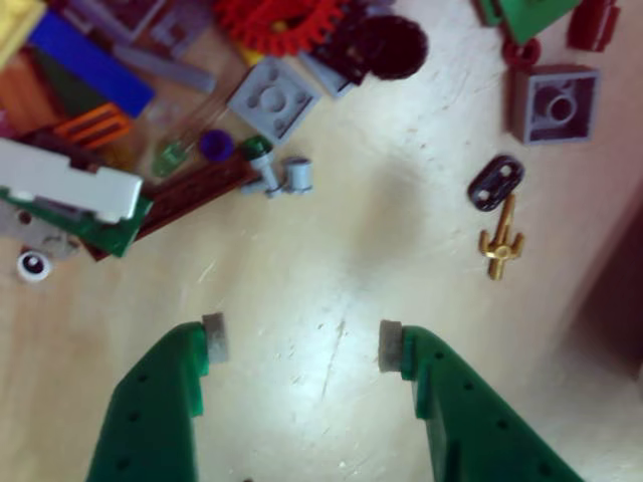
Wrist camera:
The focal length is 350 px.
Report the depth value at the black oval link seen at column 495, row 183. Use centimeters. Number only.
15.5

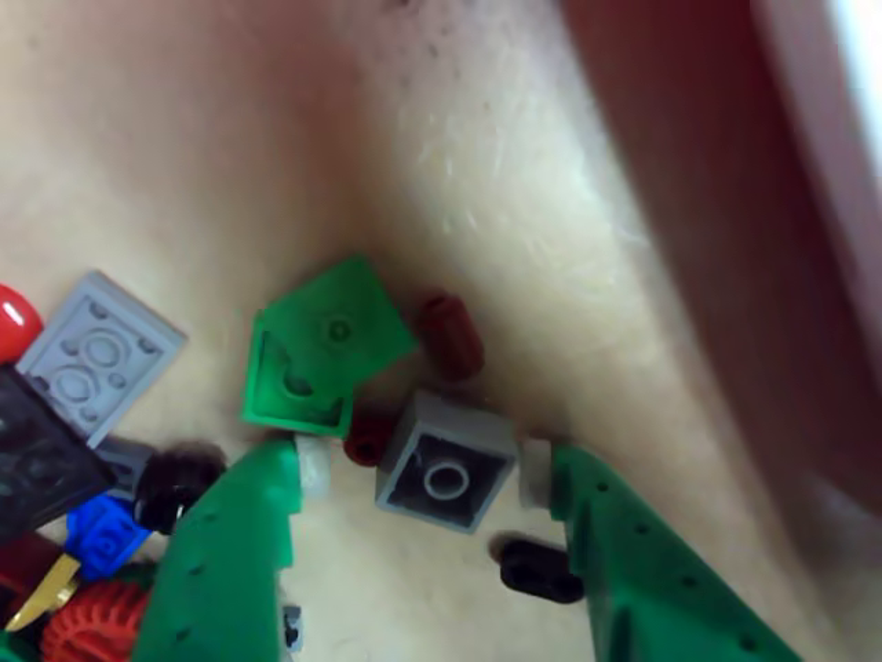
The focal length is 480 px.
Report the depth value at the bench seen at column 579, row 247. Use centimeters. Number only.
10.6

